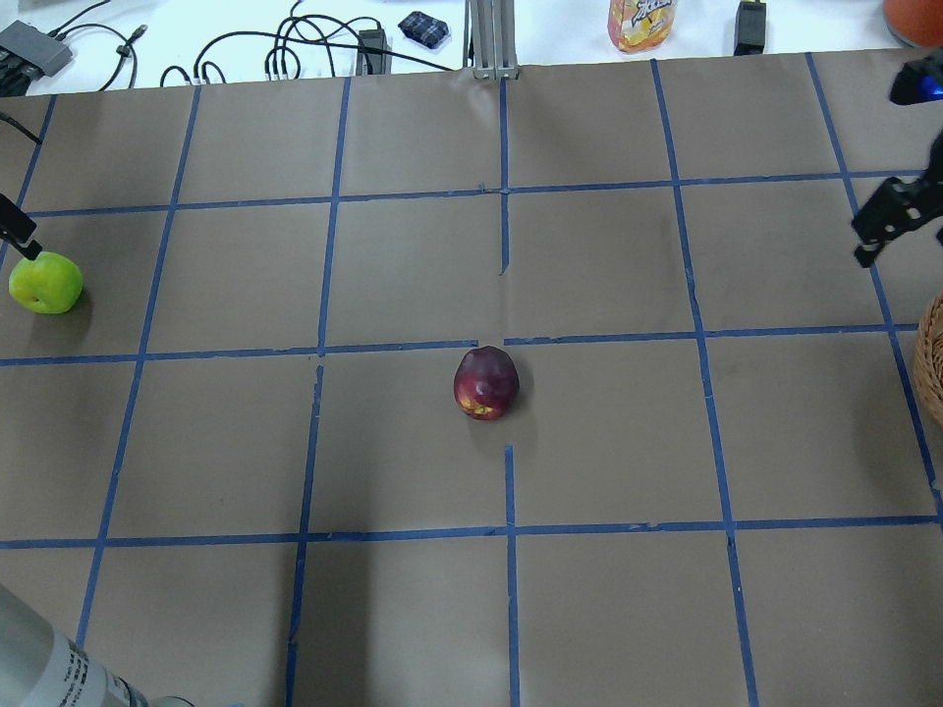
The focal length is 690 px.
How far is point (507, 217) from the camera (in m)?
0.964
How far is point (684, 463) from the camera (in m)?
0.805
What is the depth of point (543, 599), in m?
0.750
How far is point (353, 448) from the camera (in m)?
0.836
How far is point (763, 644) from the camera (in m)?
0.722
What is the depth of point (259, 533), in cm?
79.9
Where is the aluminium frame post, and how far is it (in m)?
(490, 23), 0.974 m
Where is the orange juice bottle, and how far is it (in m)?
(633, 26), 1.147 m
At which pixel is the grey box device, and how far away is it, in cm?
(48, 53), 122.7 cm
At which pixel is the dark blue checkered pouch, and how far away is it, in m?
(429, 31), 1.210 m
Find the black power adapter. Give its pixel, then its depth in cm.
(380, 63), 116.0 cm
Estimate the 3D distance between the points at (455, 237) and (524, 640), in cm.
52.5
